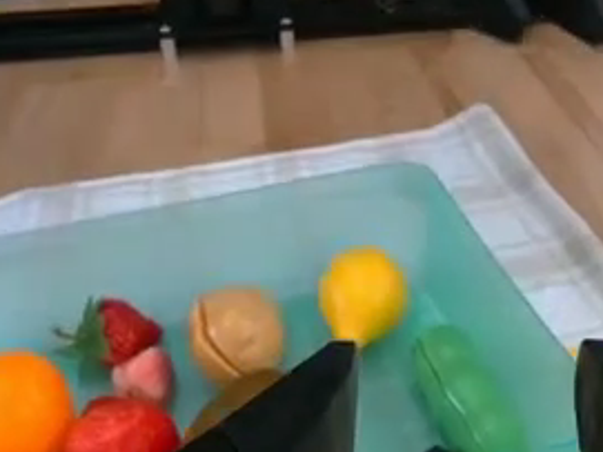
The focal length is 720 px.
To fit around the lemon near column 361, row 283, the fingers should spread 4.2 centimeters.
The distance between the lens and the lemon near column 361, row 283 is 34.2 centimeters.
